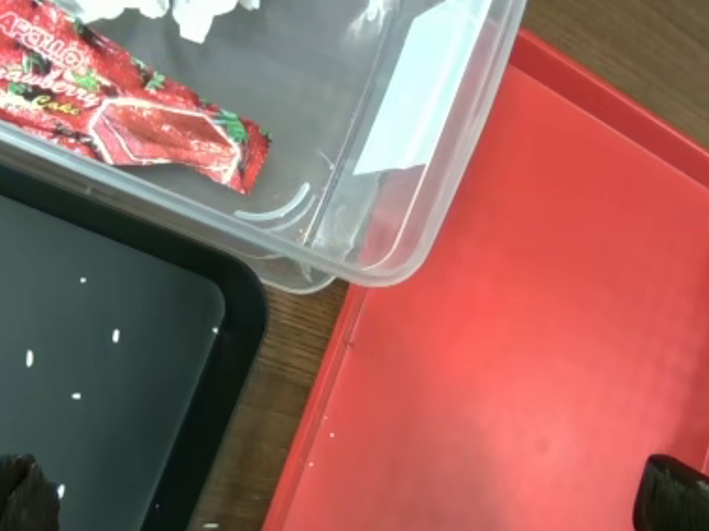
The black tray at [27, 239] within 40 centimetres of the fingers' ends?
yep
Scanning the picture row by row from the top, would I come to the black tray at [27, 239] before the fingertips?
Yep.
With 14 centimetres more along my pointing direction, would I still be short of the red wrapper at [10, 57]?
yep
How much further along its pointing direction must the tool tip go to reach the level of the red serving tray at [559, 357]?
8.8 inches ahead.
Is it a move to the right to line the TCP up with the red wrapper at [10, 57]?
nope
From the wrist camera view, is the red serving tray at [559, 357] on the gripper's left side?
nope
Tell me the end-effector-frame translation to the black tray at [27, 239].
The gripper should go 5.1 inches left, 1.0 inches down and 6.2 inches forward.
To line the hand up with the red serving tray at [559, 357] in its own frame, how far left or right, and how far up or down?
Move 4.9 inches right and 5.0 inches down.
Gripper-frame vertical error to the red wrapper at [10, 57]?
It's 1.7 inches up.
